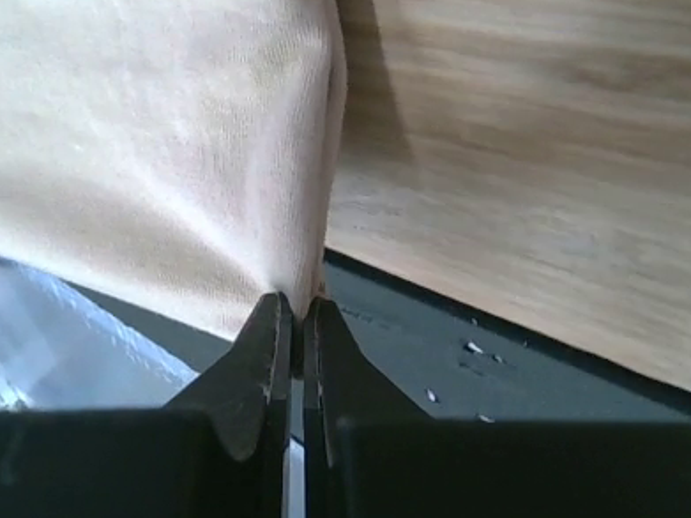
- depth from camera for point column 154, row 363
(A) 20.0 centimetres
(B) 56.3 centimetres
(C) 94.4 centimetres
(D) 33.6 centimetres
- D
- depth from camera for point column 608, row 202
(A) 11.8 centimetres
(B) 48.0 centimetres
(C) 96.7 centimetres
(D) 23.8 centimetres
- A
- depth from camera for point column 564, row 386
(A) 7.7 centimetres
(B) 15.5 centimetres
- B
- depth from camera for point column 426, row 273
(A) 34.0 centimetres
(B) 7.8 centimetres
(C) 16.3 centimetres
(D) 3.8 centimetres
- C
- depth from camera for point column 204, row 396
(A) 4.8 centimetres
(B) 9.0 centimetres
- B
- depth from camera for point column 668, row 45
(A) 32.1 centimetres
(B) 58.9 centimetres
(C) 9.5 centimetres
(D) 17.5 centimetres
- C
